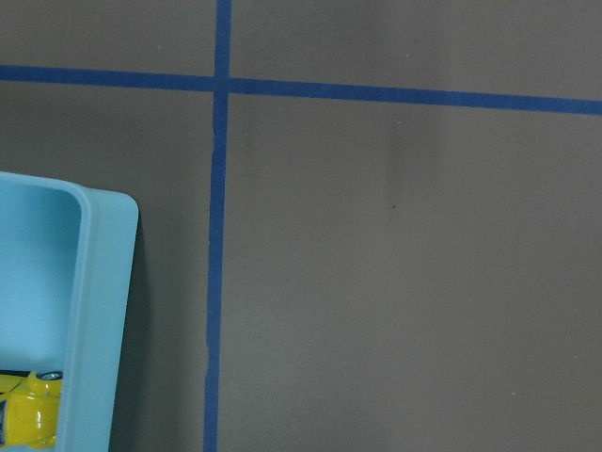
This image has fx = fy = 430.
- the spot at (2, 118) depth value: 293 mm.
- distance from camera to the spot at (35, 363): 303 mm.
- estimated depth of the spot at (196, 81): 298 mm.
- the spot at (506, 228) depth: 319 mm.
- distance between the spot at (278, 285) and the spot at (515, 361): 190 mm.
- depth reading for the spot at (278, 285): 314 mm.
- estimated 3D distance, the spot at (506, 228) to the spot at (2, 118): 363 mm.
- the spot at (515, 361) camera distance: 329 mm.
